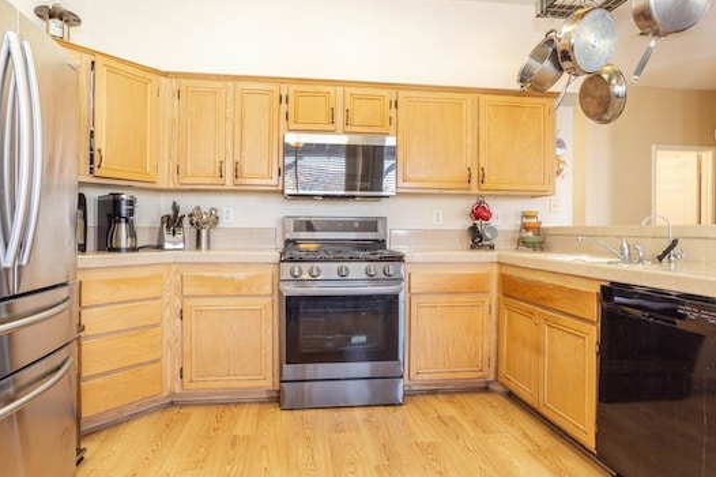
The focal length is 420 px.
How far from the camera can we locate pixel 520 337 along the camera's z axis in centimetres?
250

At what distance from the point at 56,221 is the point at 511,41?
327 centimetres

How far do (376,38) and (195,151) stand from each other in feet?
5.18

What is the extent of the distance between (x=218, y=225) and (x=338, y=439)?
1690 millimetres

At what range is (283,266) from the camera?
2.47m

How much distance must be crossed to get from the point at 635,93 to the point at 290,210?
438cm

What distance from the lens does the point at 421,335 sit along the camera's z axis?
2680 millimetres

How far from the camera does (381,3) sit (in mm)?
3128

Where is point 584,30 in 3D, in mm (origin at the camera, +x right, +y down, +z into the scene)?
(1088, -999, 2030)

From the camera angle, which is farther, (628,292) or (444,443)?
(444,443)

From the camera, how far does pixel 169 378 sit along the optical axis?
244cm

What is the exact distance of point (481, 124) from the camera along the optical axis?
300 centimetres

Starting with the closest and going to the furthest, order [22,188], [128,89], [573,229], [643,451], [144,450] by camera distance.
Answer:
[22,188], [643,451], [144,450], [128,89], [573,229]

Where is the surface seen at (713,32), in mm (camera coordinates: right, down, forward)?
(3094, -1797, 3709)

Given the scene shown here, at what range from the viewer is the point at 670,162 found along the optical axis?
5.73m

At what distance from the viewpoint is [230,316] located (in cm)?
248

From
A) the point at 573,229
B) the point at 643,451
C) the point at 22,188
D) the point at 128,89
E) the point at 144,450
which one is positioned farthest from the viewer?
the point at 573,229

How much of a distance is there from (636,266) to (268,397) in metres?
2.10

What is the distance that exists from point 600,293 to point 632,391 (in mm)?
406

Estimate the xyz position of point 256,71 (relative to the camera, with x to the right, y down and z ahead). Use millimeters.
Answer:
(-736, -1206, 2983)

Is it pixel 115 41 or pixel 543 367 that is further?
pixel 115 41

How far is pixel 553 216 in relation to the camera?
3.44 metres
